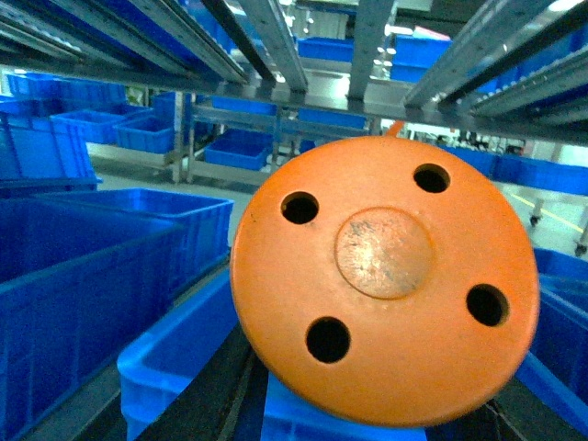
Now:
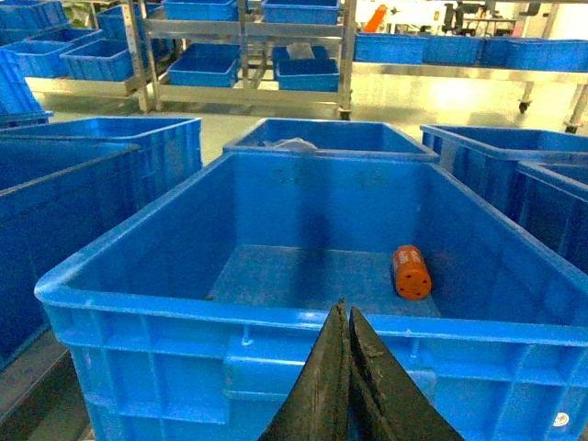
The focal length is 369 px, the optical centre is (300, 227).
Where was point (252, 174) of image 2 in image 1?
hidden
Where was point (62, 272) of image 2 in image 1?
[138, 350]
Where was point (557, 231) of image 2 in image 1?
[567, 360]
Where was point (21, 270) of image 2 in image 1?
[69, 332]
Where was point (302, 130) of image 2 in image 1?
hidden
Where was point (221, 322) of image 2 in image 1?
[275, 417]
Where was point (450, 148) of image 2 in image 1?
hidden
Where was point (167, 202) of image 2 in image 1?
[215, 290]
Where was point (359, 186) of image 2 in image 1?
hidden
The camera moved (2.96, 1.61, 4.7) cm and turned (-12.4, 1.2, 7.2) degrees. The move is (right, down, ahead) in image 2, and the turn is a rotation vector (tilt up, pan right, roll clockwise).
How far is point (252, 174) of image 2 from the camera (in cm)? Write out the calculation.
In image 1: hidden, so can't triangulate
Depth ≈ 58.0 cm
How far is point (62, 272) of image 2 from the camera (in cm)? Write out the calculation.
In image 1: (138, 350)
Lens distortion: small
With the camera's turn undone = (138, 350) rotated by (12.4, -1.2, -7.2) degrees = (149, 285)
Shift in x = 149 - 62 = 87 px
Pixels from centre = 149 - 300 = -151 px
Depth = (focal length * move right - pixels from centre * move ahead) / shift = (369 * 2.96 - (-151) * 4.7) / 87 = (1092.24 - (-709.7)) / 87 = 1801.94 / 87 = 20.7 cm
